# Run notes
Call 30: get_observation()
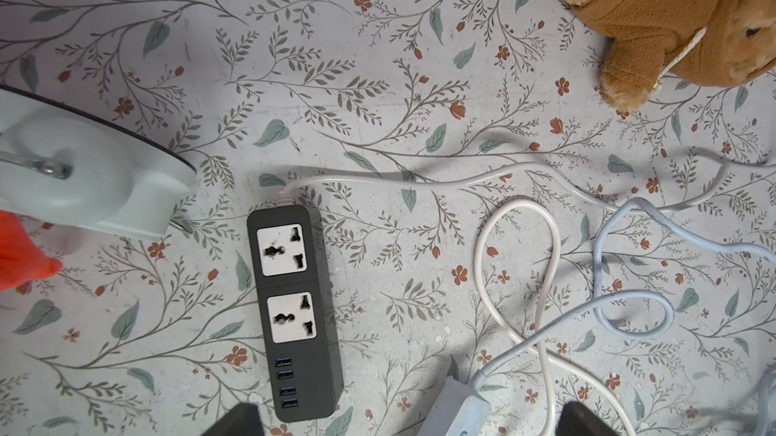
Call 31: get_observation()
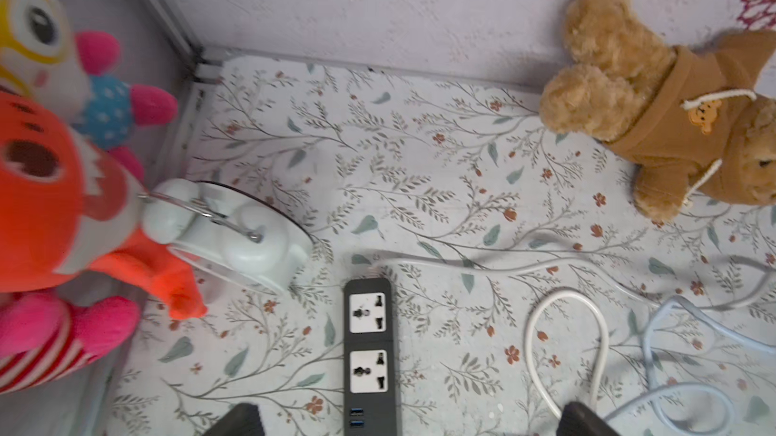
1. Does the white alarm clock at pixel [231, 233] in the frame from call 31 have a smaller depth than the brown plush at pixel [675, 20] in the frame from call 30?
yes
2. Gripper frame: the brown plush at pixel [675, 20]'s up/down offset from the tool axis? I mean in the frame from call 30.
0.122 m up
